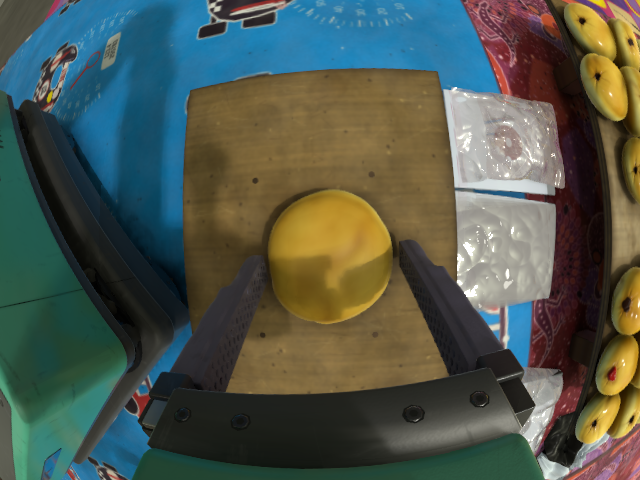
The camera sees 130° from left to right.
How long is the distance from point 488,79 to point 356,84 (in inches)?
8.62

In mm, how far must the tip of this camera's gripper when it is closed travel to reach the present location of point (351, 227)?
27

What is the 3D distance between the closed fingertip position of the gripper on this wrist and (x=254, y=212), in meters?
0.065

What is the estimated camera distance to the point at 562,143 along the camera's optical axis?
260 mm

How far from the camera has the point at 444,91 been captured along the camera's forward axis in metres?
0.267

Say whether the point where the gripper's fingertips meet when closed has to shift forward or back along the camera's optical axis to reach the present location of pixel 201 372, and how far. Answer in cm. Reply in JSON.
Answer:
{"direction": "back", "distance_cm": 8.8}

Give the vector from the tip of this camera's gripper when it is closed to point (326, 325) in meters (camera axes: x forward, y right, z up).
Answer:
(0.021, -0.003, -0.047)

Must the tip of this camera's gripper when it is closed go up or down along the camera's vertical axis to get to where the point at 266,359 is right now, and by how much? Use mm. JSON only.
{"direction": "down", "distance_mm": 76}

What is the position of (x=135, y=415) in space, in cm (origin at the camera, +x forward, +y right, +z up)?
(31.6, -29.2, -27.7)

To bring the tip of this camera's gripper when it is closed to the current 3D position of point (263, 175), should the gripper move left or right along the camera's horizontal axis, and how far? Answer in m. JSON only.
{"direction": "left", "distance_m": 0.046}

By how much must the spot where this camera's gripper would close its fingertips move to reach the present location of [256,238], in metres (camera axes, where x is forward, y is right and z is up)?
(0.023, -0.051, 0.013)

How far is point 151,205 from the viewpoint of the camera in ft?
0.990

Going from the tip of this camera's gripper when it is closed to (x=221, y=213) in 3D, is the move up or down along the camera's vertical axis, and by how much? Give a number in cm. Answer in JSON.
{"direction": "up", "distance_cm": 3.1}

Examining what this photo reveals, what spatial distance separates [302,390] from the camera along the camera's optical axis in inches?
7.52

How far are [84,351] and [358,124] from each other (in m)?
0.237

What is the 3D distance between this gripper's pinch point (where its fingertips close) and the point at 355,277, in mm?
22

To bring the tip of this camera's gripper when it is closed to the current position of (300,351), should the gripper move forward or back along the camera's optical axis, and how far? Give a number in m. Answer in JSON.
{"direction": "forward", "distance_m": 0.023}

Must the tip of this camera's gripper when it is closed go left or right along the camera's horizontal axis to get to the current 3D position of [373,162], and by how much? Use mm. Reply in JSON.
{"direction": "right", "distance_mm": 29}

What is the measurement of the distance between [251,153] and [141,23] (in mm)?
403

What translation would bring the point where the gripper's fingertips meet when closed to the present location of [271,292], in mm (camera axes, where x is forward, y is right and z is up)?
(23, -41, -24)
